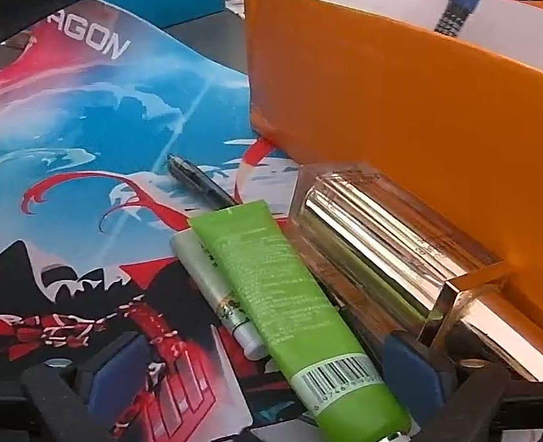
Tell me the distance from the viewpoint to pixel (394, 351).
Estimated at 11.7 centimetres.
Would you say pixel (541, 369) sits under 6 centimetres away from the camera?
No.
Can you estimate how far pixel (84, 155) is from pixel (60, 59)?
Close to 27.9 centimetres.
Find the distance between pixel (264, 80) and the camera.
Approximately 29.1 centimetres.
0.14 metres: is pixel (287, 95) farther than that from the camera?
Yes.
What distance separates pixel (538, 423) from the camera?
7.5 centimetres or so.
